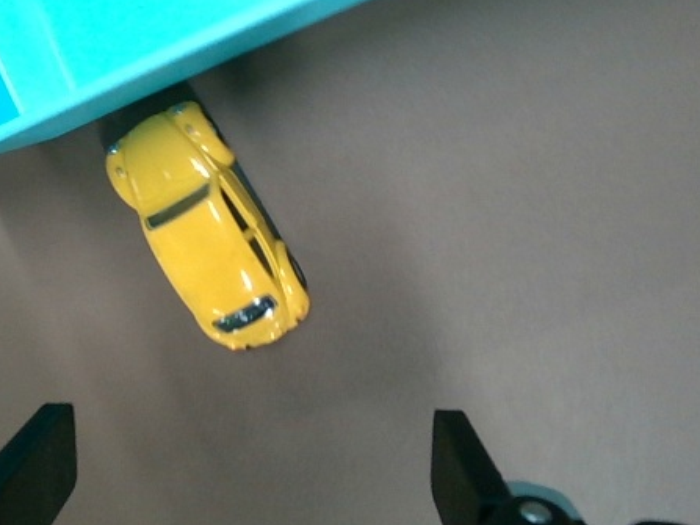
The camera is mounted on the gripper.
Operator: fingertips—the yellow beetle car distance?
Robot: It's 87 mm.
